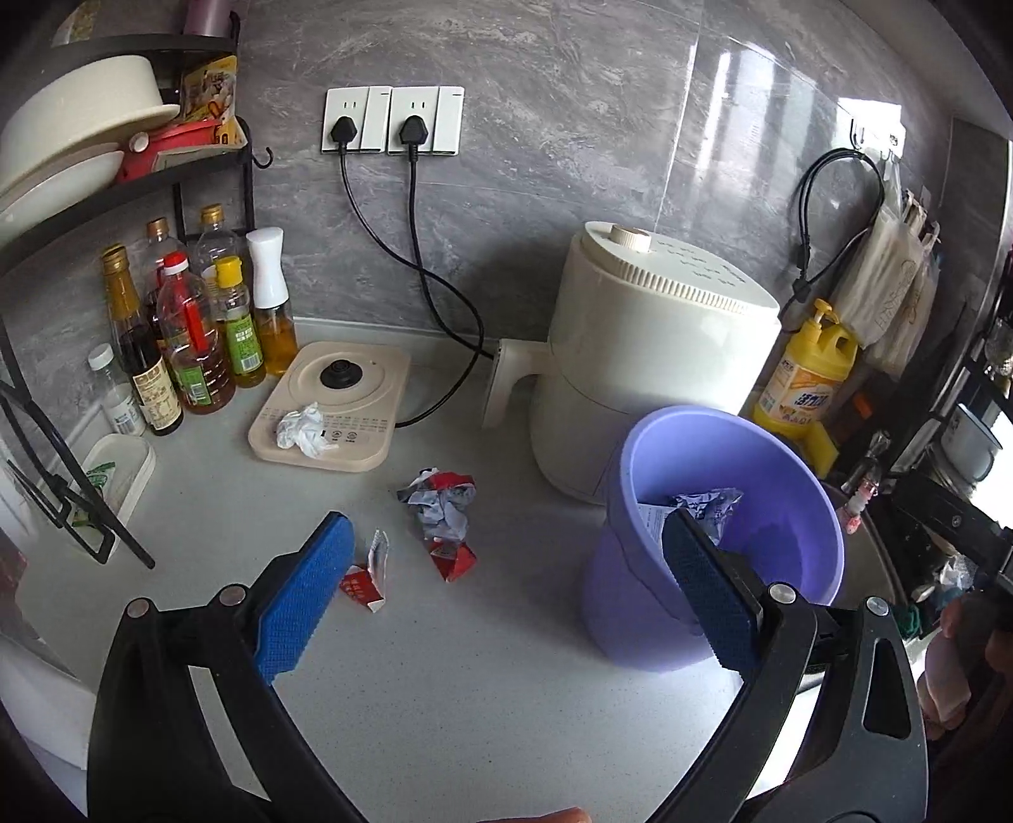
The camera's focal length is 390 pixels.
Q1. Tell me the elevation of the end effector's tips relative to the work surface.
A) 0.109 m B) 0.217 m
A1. B

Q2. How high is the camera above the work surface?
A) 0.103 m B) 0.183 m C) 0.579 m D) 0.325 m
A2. D

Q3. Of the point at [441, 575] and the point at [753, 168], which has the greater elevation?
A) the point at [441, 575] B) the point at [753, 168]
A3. B

